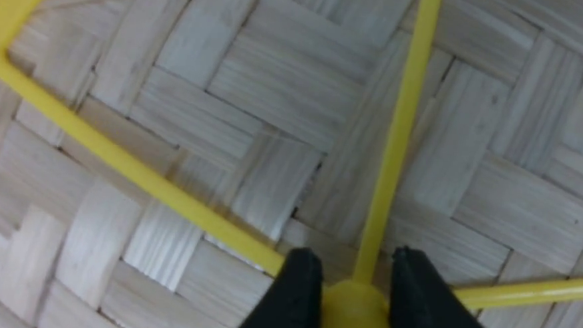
Operator: Check whether the distance from the camera to point column 445, row 324 exceeds 12 centimetres.
Robot: No
Operator: How far from point column 445, row 324 is point column 236, row 302? Roughly is fine. Write numbers in words.
Robot: Five centimetres
Operator: Find the distance between point column 376, row 240 and the camera. Roughly is fine. Write numbers in words.
Robot: Twelve centimetres
Operator: Point column 429, row 167: less than 8 centimetres from camera?
Robot: No
Operator: From point column 196, row 292, how far is point column 447, row 65? Roughly is fine. Write numbers in words.
Robot: Seven centimetres
Operator: the depth at point column 196, row 292? Roughly is fine. Write numbers in words.
Robot: Twelve centimetres
Operator: what depth is point column 447, row 65 at
Roughly is fine. Write numbers in words.
Robot: Eleven centimetres
Operator: Please tell me the depth of point column 89, row 140 as seen from the camera. Roughly is fine. Write numbers in words.
Robot: Twelve centimetres
